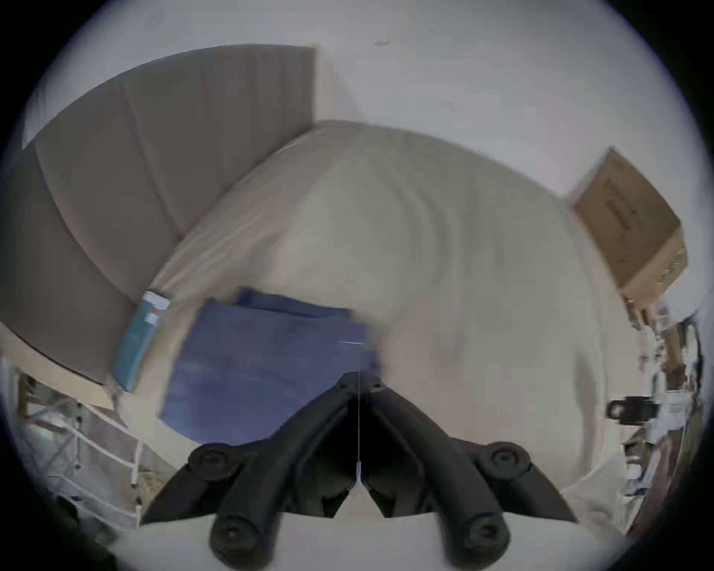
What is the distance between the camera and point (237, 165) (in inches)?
16.07

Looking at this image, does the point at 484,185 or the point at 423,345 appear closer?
the point at 423,345

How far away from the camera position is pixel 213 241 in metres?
0.318

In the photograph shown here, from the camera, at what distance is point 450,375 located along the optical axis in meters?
0.242

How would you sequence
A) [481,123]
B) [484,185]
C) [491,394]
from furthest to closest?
[481,123]
[484,185]
[491,394]

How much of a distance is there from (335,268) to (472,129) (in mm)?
933

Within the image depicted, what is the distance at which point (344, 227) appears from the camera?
1.186ft

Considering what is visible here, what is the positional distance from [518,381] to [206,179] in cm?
67.6

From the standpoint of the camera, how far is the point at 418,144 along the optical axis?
2.204 feet

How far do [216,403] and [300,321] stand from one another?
0.143 meters

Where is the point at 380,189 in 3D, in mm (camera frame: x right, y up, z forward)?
(52, 219, 443)

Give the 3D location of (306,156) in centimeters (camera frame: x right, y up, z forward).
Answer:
(-14.5, 37.1, 51.8)

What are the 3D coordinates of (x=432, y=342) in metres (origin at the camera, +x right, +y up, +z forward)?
(0.100, -0.074, 0.265)

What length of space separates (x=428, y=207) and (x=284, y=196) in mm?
307

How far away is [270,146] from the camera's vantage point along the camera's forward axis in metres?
0.505

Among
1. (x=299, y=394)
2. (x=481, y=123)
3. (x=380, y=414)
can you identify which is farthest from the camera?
(x=481, y=123)

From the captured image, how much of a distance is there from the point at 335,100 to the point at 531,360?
3.636ft

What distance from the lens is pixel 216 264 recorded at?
0.291m

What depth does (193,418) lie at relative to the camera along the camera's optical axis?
0.163 metres

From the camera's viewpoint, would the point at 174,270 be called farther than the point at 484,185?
No

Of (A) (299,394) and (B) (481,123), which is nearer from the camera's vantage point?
(A) (299,394)

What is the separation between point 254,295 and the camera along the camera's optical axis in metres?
0.269

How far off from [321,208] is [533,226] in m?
0.610
